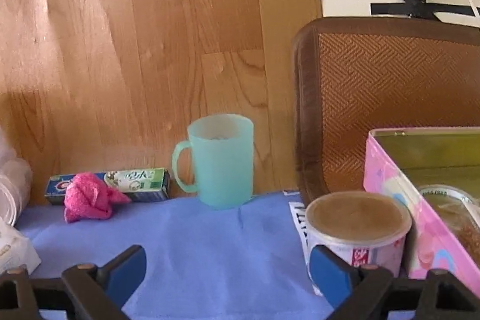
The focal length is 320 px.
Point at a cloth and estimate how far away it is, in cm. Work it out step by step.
Pixel: (90, 197)
Edge pixels: (94, 173), (98, 220)
Span in the image = sqrt((98 - 94)**2 + (220 - 173)**2) = 47 px
Actual span ~ 5.8 cm
Depth = focal length * actual span / span in the image = 320 * 5.8 / 47 = 39.5 cm
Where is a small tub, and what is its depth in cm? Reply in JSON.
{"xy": [358, 236], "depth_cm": 19.9}
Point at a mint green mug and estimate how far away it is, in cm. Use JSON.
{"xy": [221, 160], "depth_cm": 35.8}
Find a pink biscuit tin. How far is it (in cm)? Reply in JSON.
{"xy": [431, 241], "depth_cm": 17.6}
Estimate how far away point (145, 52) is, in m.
0.408
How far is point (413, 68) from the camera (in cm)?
36.1
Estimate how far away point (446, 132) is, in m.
0.336
